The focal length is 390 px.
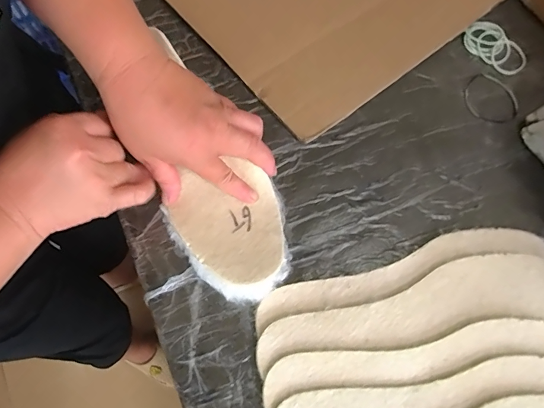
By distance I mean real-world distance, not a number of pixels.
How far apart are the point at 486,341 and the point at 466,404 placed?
0.054m

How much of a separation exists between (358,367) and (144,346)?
74.6 centimetres

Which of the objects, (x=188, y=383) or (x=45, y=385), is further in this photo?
(x=45, y=385)

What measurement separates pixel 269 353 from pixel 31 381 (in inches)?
38.69

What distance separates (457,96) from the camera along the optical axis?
45.8cm

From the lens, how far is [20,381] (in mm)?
963

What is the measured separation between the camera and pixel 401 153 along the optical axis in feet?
1.393

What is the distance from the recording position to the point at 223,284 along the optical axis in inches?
12.66

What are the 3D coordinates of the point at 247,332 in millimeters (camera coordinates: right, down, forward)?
(-22, 113, 331)

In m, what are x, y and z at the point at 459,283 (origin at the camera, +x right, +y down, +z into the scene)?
(0.164, 0.071, 0.353)

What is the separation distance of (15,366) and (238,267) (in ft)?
3.305

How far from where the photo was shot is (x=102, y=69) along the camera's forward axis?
289mm

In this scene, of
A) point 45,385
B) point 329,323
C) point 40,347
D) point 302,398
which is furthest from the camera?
point 45,385

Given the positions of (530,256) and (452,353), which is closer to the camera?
(452,353)

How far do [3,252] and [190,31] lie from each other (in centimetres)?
31.8

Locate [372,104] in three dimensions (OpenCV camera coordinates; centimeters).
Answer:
(10.9, -10.8, 45.3)

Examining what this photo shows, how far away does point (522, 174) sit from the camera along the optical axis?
1.395 ft

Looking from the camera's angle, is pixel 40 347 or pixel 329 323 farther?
pixel 40 347

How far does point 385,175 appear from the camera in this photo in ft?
1.355

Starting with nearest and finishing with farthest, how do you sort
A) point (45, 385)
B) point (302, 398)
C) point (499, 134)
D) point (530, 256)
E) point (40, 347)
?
1. point (302, 398)
2. point (530, 256)
3. point (499, 134)
4. point (40, 347)
5. point (45, 385)

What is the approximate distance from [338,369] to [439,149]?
9.98 inches

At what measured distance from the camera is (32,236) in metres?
0.279

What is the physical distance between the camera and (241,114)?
0.339m
